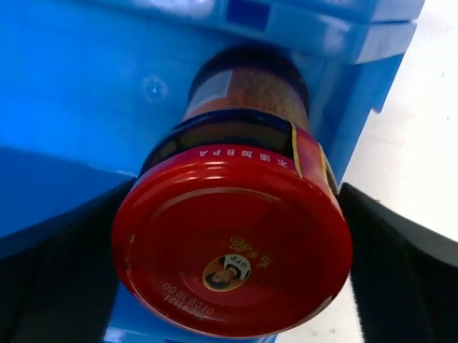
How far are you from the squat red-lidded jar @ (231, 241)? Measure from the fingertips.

roughly 2.2 inches

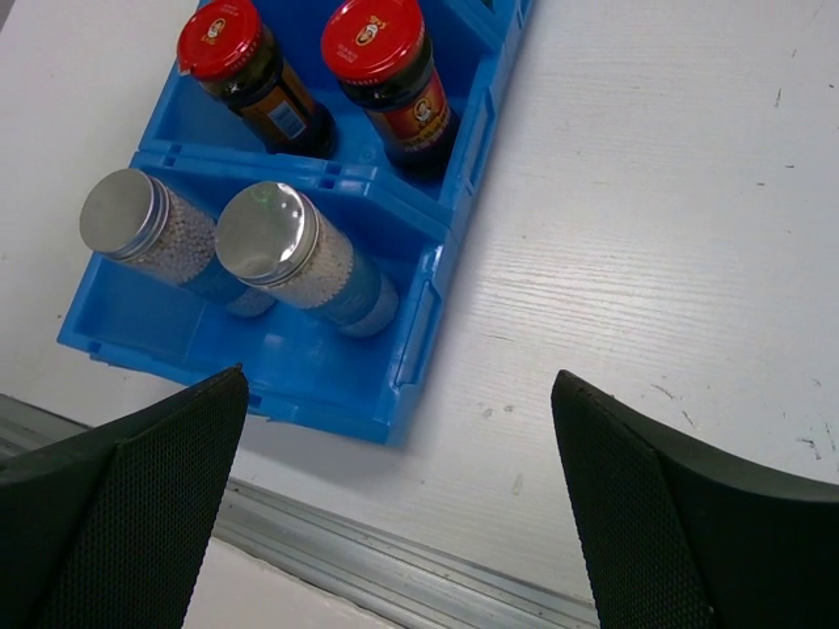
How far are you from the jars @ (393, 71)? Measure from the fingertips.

roughly 9.0 inches

